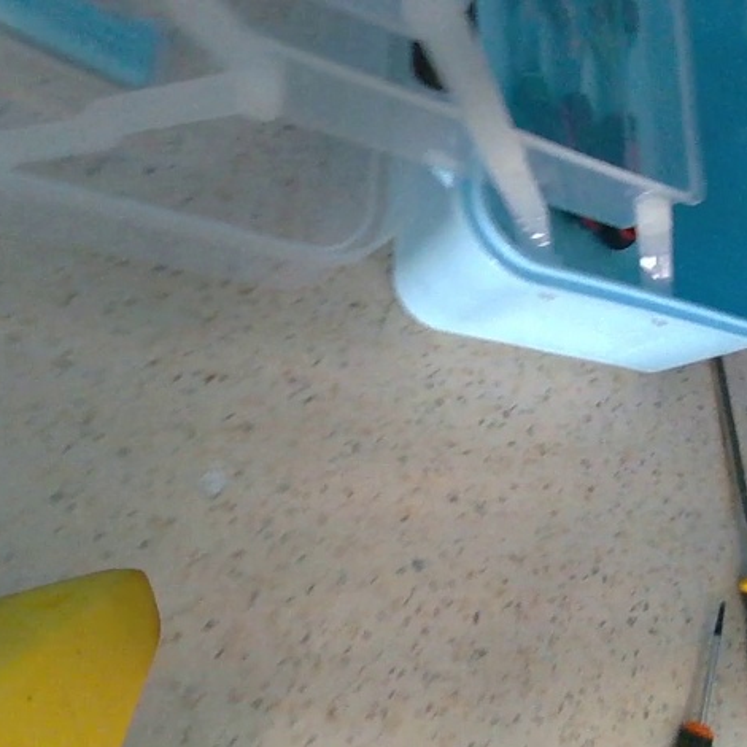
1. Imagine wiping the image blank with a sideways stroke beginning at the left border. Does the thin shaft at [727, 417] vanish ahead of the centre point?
No
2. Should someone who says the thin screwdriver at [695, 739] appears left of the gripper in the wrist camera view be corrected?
Yes
